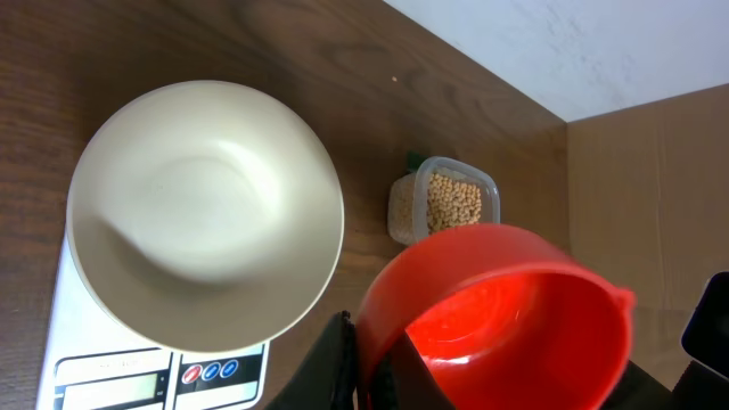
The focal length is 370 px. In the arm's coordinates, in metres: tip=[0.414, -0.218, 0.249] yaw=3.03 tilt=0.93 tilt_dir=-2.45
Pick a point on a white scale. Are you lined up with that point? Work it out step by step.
White scale: at (109, 371)
Going straight down, the gripper lands at: (156, 289)
Offset right in the picture ≈ -0.016 m
Offset up in the picture ≈ -0.056 m
Picture right, in the arm's axes = (cos(yaw), sin(yaw)) = (cos(3.03), sin(3.03)) = (-0.994, 0.111)
Picture up, in the arm's axes = (-sin(yaw), cos(yaw)) = (-0.111, -0.994)
Move = offset right · picture right + offset up · picture up = -0.016 · (-0.994, 0.111) + (-0.056) · (-0.111, -0.994) = (0.022, 0.054) m
Target = tip + move = (0.414, -0.218) + (0.022, 0.054) = (0.436, -0.164) m
Distance to move = √(0.022² + 0.054²) = 0.058 m
Lined up (within 0.02 m)? 0.058 ≥ 0.02, so no
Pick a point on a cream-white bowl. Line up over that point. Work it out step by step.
Cream-white bowl: at (206, 211)
Going straight down, the gripper lands at: (156, 289)
Offset right in the picture ≈ 0.032 m
Offset up in the picture ≈ 0.056 m
Picture right, in the arm's axes = (cos(yaw), sin(yaw)) = (cos(3.03), sin(3.03)) = (-0.994, 0.111)
Picture up, in the arm's axes = (-sin(yaw), cos(yaw)) = (-0.111, -0.994)
Move = offset right · picture right + offset up · picture up = 0.032 · (-0.994, 0.111) + 0.056 · (-0.111, -0.994) = (-0.038, -0.052) m
Target = tip + move = (0.414, -0.218) + (-0.038, -0.052) = (0.376, -0.270) m
Distance to move = √((-0.038)² + (-0.052)²) = 0.064 m
Lined up to begin with (within 0.02 m)? 0.064 ≥ 0.02, so no
